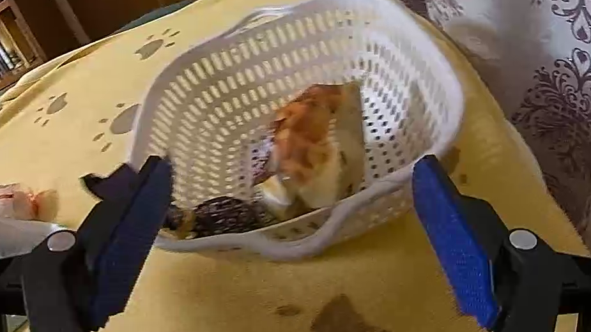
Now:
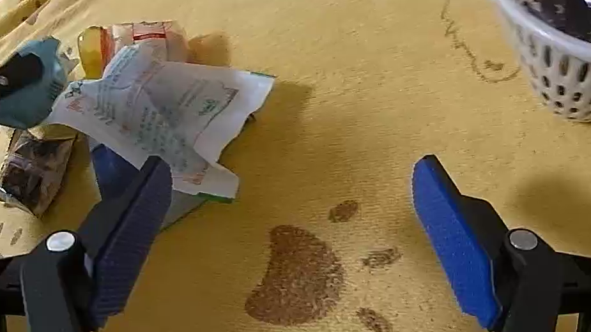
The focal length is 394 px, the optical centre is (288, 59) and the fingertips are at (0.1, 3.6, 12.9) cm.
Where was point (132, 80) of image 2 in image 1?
out of view
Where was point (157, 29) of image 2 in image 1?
[8, 191]
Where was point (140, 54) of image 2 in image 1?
out of view
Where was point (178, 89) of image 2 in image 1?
[11, 240]
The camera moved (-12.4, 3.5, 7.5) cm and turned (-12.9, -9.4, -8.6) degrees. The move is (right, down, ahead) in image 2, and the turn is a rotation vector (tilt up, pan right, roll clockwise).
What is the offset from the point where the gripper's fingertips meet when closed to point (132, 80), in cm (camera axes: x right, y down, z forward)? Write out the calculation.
Match in image 1: out of view, so can't triangulate
Depth ≈ 18.2 cm
Right of the camera ≈ -7.7 cm
Down from the camera ≈ 1.0 cm
Offset = (right, down, depth) - fingertips = (-7.7, 1.0, 18.2) - (0.1, 3.6, 12.9) = (-7.8, -2.6, 5.3) cm
If I closed now, would that point be between the fingertips? no
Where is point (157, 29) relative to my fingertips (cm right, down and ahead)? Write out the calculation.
Match in image 1: (8, 191)
Lens distortion: too large to triangulate
Depth ≈ 24.7 cm
Right of the camera ≈ -8.6 cm
Down from the camera ≈ -2.0 cm
Offset = (right, down, depth) - fingertips = (-8.6, -2.0, 24.7) - (0.1, 3.6, 12.9) = (-8.7, -5.6, 11.8) cm
If I closed now, would that point be between the fingertips? no
